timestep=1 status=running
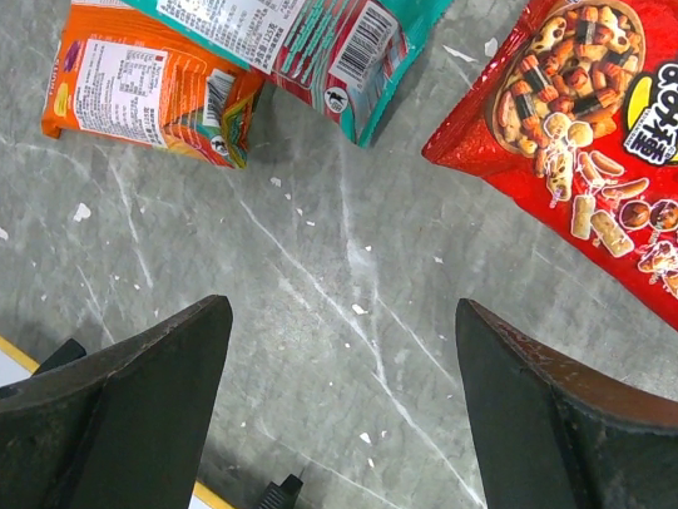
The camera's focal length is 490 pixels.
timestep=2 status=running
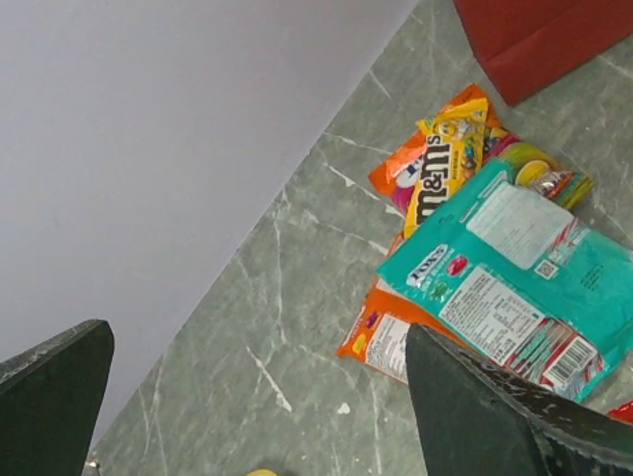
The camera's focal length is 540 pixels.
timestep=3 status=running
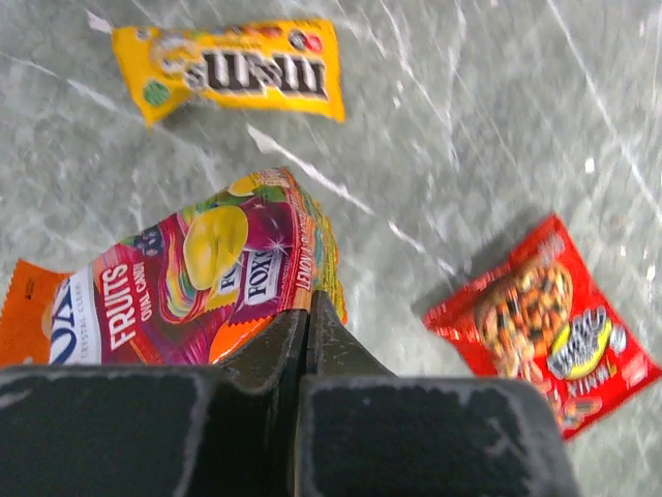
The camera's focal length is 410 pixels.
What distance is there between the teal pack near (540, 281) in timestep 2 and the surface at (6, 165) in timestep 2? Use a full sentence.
Between the teal pack near (540, 281) in timestep 2 and the surface at (6, 165) in timestep 2, the distance is 19.1 inches.

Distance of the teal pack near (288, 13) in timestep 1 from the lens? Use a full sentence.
The scene depth at the teal pack near (288, 13) in timestep 1 is 8.5 inches.

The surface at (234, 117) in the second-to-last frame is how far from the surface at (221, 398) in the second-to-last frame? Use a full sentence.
The 3D distance between the surface at (221, 398) in the second-to-last frame and the surface at (234, 117) in the second-to-last frame comes to 12.7 inches.

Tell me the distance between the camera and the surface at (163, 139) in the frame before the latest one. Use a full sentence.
Seen from the camera, the surface at (163, 139) in the frame before the latest one lies at a depth of 22.8 inches.

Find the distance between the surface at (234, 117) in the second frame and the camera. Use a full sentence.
The surface at (234, 117) in the second frame lies at roughly 24.2 inches from the camera.

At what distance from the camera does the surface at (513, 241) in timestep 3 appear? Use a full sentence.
The estimated depth of the surface at (513, 241) in timestep 3 from the camera is 11.2 inches.

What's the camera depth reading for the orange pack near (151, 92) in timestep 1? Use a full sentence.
The orange pack near (151, 92) in timestep 1 sits 9.6 inches from the camera.

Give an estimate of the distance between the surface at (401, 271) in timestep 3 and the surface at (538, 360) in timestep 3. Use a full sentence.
The Euclidean distance from the surface at (401, 271) in timestep 3 to the surface at (538, 360) in timestep 3 measures 4.1 inches.

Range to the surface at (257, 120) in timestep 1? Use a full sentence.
Along the camera's viewing axis, the surface at (257, 120) in timestep 1 is 10.8 inches out.

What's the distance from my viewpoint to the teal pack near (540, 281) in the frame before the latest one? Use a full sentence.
Seen from the camera, the teal pack near (540, 281) in the frame before the latest one lies at a depth of 15.8 inches.

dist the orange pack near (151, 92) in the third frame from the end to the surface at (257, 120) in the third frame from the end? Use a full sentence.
A straight line from the orange pack near (151, 92) in the third frame from the end to the surface at (257, 120) in the third frame from the end would be 2.2 inches long.

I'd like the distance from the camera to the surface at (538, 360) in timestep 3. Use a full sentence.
The range from the camera to the surface at (538, 360) in timestep 3 is 10.3 inches.

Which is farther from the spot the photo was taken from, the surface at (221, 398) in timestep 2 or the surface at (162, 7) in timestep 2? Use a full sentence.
Comparing the surface at (162, 7) in timestep 2 and the surface at (221, 398) in timestep 2, the more distant object is the surface at (221, 398) in timestep 2.

